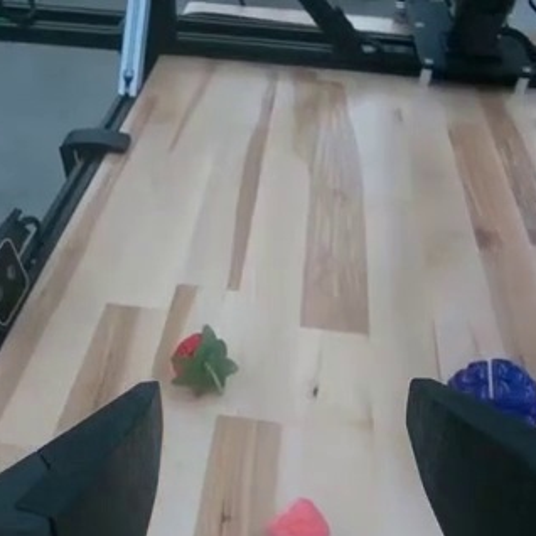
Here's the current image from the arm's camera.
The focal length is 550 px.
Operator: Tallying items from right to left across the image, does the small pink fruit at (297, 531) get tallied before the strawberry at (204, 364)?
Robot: Yes.
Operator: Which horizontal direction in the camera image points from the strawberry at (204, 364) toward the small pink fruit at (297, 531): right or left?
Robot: Right.
